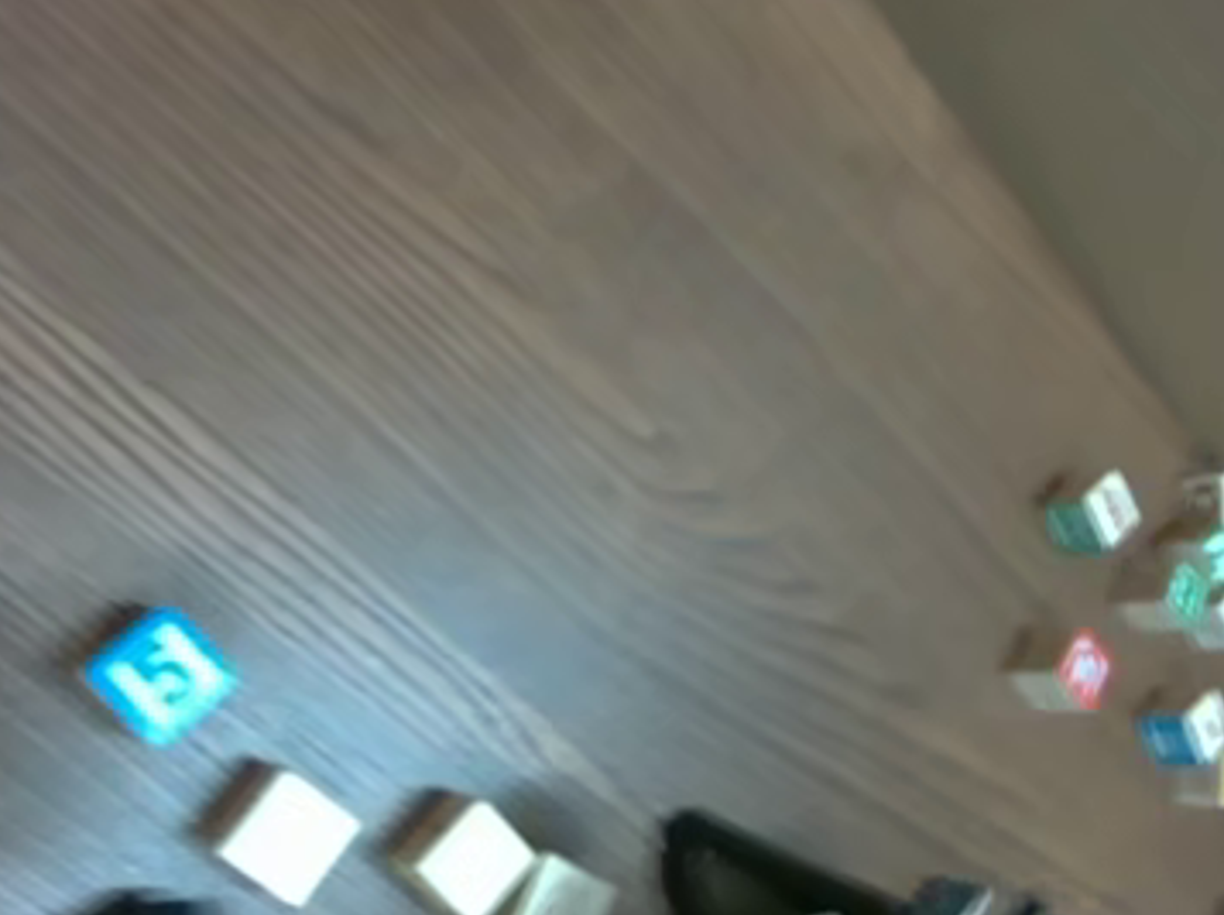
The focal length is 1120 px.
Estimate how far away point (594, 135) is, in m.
0.45
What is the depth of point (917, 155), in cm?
54.9
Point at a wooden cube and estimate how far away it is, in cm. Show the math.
Pixel: (461, 855)
Endpoints: (421, 815), (506, 900)
Size in the image = sqrt((506 - 421)**2 + (900 - 815)**2) = 120 px
True size ~ 4.0 cm
Distance from the camera = focal length * true size / size in the image = 1120 * 4.0 / 120 = 37.3 cm
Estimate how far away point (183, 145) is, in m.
0.36
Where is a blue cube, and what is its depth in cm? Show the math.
Pixel: (162, 680)
Endpoints: (121, 632), (198, 719)
Size in the image = sqrt((198 - 121)**2 + (719 - 632)**2) = 116 px
True size ~ 3.2 cm
Distance from the camera = focal length * true size / size in the image = 1120 * 3.2 / 116 = 30.9 cm
